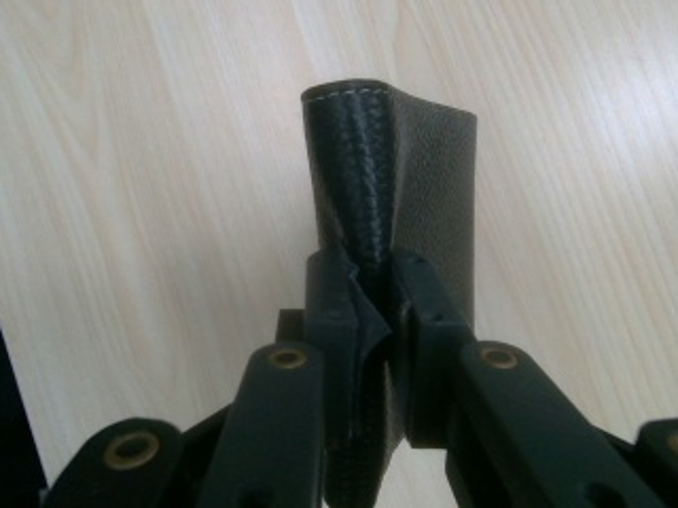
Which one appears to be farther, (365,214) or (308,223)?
(308,223)

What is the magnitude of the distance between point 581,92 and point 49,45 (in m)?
0.31

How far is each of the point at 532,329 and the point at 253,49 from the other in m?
0.23

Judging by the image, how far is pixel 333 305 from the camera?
81 mm

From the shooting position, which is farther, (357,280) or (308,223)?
(308,223)

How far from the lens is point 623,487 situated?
5.0 cm

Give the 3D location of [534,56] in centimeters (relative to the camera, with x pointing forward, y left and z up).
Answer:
(29.5, -12.4, 12.6)

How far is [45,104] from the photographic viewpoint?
0.23 m

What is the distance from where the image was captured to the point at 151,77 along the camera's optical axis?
24.1 cm

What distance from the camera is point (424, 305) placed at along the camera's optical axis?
82mm

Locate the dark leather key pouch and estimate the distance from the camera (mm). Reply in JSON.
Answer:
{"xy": [393, 180], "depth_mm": 99}

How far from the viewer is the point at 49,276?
22.0cm

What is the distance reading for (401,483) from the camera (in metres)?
0.25

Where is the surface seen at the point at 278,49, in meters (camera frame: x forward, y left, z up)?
(0.258, 0.034, 0.116)

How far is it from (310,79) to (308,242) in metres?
0.09

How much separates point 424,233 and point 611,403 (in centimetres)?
21.2

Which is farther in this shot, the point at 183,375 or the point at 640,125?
the point at 640,125

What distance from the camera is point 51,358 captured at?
0.22m
